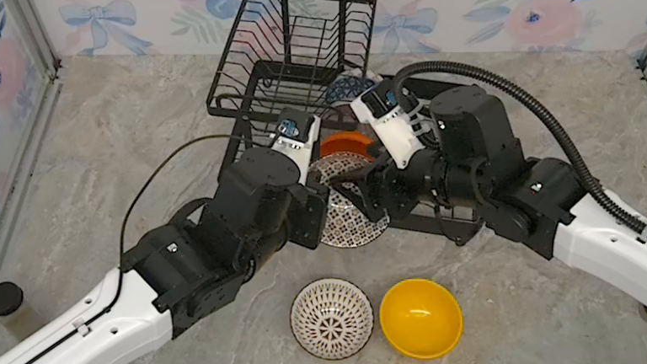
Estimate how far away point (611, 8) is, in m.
1.179
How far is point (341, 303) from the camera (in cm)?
89.5
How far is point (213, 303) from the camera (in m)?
0.535
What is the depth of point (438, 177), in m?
0.654
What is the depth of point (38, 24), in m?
1.181
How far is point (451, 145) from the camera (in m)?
0.604
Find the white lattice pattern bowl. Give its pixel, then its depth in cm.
(334, 313), 89.7 cm
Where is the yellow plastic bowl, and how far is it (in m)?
(420, 318), 0.867 m
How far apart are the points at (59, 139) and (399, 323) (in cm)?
66.6
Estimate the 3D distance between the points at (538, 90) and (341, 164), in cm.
60.4
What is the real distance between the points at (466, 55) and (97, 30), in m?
0.722
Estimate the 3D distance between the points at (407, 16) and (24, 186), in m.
0.750
